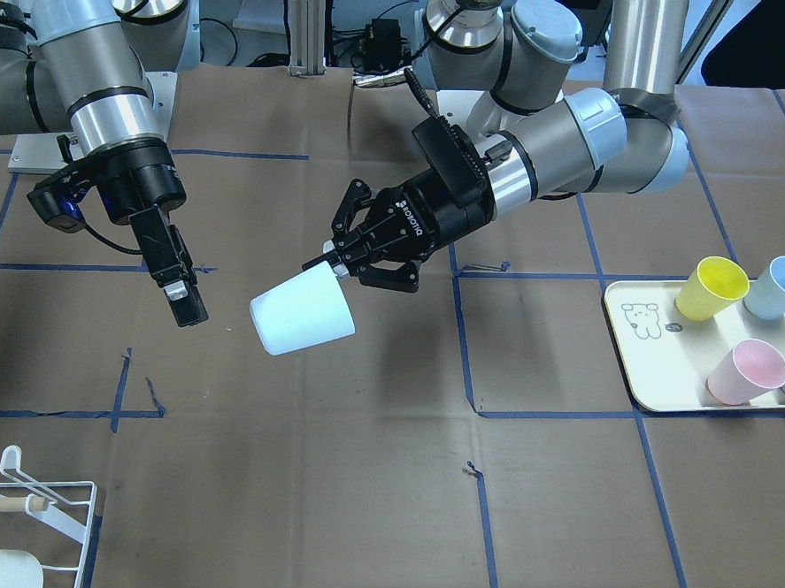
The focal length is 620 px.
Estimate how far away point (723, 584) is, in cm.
77.0
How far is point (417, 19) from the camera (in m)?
0.931
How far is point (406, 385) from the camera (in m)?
0.885
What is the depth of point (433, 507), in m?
0.798
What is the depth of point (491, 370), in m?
0.900
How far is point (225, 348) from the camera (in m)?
0.900
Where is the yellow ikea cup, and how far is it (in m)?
(715, 283), 0.944 m
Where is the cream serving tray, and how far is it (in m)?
(670, 357), 0.923 m
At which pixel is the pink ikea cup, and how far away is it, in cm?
(753, 368), 87.7 cm
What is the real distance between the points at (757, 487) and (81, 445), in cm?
90.9
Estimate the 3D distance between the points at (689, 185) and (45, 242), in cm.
110.2
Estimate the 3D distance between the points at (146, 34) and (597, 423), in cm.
86.6
